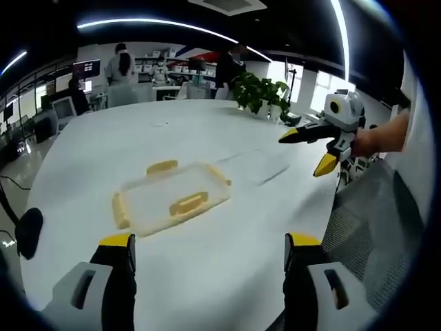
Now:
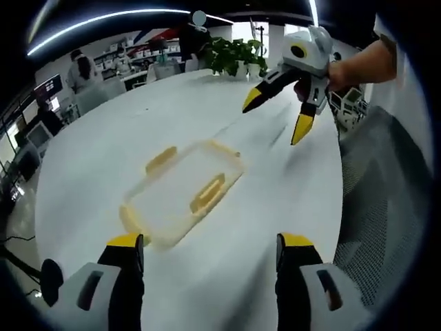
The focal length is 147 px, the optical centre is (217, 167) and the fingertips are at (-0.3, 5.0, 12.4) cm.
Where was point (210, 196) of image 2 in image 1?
[190, 207]
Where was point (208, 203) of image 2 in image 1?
[187, 212]
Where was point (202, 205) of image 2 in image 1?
[180, 212]
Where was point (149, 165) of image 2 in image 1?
[151, 168]
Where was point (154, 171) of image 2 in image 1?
[153, 175]
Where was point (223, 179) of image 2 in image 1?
[206, 197]
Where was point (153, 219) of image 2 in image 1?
[138, 211]
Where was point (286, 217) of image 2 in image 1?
[260, 243]
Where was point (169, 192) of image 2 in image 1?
[160, 195]
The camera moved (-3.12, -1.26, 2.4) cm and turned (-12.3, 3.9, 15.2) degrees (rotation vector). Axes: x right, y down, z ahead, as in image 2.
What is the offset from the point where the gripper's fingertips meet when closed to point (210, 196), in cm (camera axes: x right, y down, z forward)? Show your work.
Same point in image 1: (190, 207)
Lens distortion: small
With the camera's turn undone = (190, 207) rotated by (12.3, -3.9, -15.2) degrees = (188, 182)
Disparity in x = 188 - 210 = -22 px
Pixels from centre = 188 - 217 = -29 px
Depth = (focal length * move right - pixels from centre * move ahead) / disparity = (147 * (-3.12) - (-29) * 2.4) / (-22) = (-458.64 - (-69.6)) / (-22) = -389.04 / (-22) = 17.7 cm
Right of the camera = (x - centre x) * depth / focal length = (210 - 217) * 17.7 / 147 = -0.8 cm
Down from the camera = (y - centre y) * depth / focal length = (196 - 167) * 17.7 / 147 = 3.5 cm
From the fingertips = (right, down, depth) - fingertips = (-0.8, 3.5, 17.7) - (-0.3, 5.0, 12.4) = (-0.5, -1.5, 5.3) cm
Would the fingertips close on that exact spot? no
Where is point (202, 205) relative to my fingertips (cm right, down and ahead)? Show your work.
Same point in image 1: (180, 212)
Lens distortion: small
With the camera's turn undone = (180, 212) rotated by (12.3, -3.9, -15.2) degrees = (180, 189)
Disparity in x = 180 - 202 = -22 px
Pixels from centre = 180 - 217 = -37 px
Depth = (focal length * move right - pixels from centre * move ahead) / disparity = (147 * (-3.12) - (-37) * 2.4) / (-22) = (-458.64 - (-88.8)) / (-22) = -369.84 / (-22) = 16.8 cm
Right of the camera ≈ -1.8 cm
Down from the camera ≈ 4.5 cm
From the fingertips = (right, down, depth) - fingertips = (-1.8, 4.5, 16.8) - (-0.3, 5.0, 12.4) = (-1.5, -0.5, 4.4) cm
Would the fingertips close on that exact spot? no
